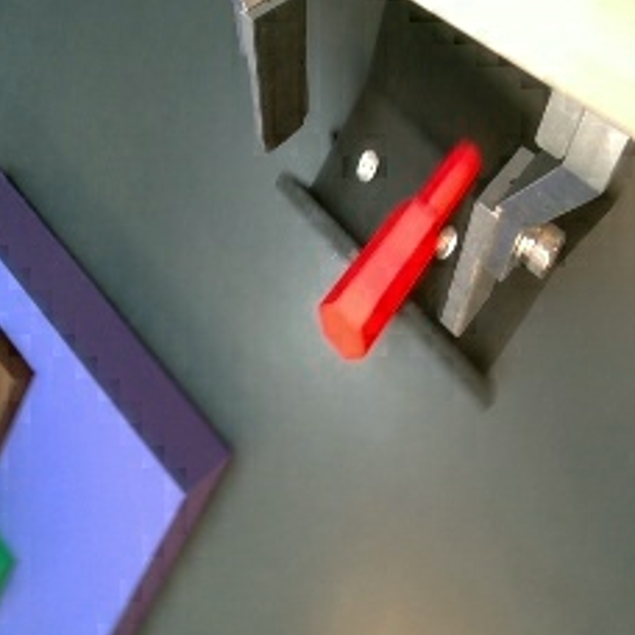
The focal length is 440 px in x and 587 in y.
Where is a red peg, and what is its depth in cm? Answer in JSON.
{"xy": [380, 279], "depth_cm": 16.5}
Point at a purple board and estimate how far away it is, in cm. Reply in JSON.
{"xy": [104, 472], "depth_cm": 22.6}
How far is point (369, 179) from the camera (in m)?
0.23
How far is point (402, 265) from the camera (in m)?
0.17
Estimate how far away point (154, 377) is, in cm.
26.1
